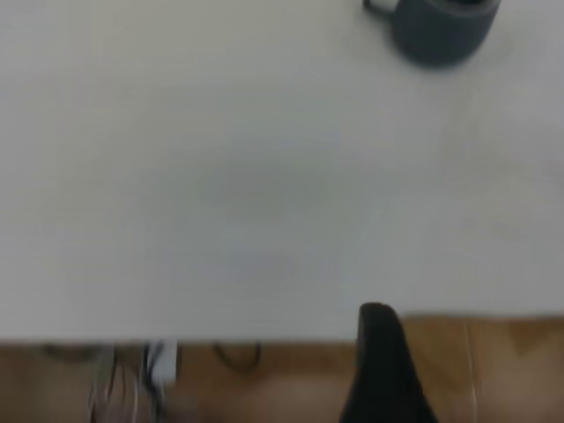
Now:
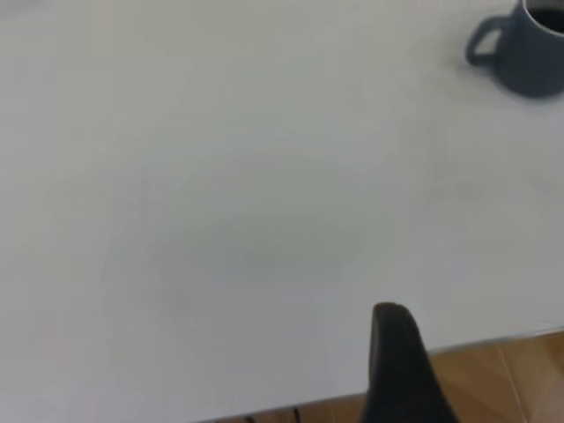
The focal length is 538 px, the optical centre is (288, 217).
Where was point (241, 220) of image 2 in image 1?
[249, 158]
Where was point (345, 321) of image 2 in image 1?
[335, 278]
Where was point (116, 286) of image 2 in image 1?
[112, 202]
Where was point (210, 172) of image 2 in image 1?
[225, 102]
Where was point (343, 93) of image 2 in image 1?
[376, 46]
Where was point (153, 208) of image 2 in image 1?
[161, 129]
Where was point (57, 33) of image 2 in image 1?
out of view
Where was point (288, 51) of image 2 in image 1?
out of view
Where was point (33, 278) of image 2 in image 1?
[27, 178]
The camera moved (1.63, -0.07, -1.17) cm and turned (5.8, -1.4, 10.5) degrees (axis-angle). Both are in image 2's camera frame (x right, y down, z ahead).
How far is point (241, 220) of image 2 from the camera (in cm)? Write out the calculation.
Match in image 1: (249, 158)
Lens distortion: small
Without the rotation = (249, 158) rotated by (-5.8, 1.4, -10.5) degrees = (257, 219)
Parallax in x = 257 - 241 = 16 px
Pixels from centre = 257 - 288 = -31 px
Depth = (focal length × move right - pixels from centre × move ahead) / parallax = (538 × 1.63 - (-31) × (-1.17)) / 16 = (876.94 - 36.27) / 16 = 840.67 / 16 = 52.5 cm
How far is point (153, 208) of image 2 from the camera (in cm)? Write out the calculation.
Match in image 1: (161, 129)
Lens distortion: small
Without the rotation = (161, 129) rotated by (-5.8, 1.4, -10.5) degrees = (167, 207)
Parallax in x = 167 - 153 = 14 px
Pixels from centre = 167 - 288 = -121 px
Depth = (focal length × move right - pixels from centre × move ahead) / parallax = (538 × 1.63 - (-121) × (-1.17)) / 14 = (876.94 - 141.57) / 14 = 735.37 / 14 = 52.5 cm
